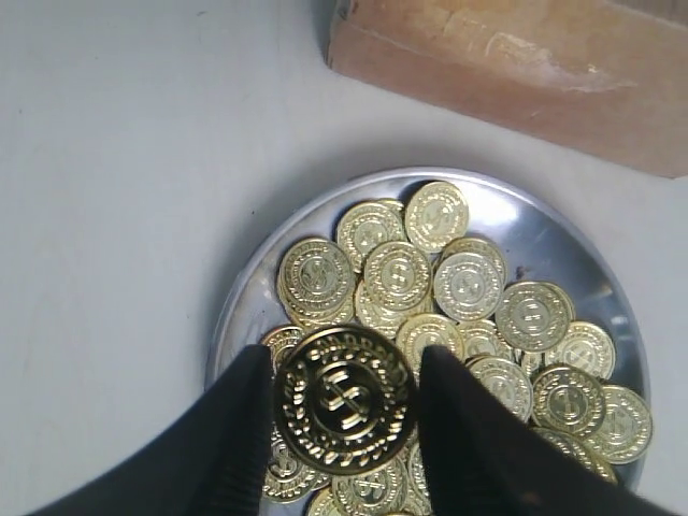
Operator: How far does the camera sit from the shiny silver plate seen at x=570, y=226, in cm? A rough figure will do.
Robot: About 26 cm.
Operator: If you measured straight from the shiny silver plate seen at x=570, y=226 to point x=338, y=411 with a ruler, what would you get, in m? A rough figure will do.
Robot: About 0.19 m.
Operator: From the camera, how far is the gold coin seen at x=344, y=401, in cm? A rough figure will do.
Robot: About 12 cm.
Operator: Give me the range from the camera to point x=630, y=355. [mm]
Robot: About 258 mm.
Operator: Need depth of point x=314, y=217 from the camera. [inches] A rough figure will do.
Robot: About 10 in.
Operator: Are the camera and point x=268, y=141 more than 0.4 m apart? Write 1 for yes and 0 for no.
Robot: 0
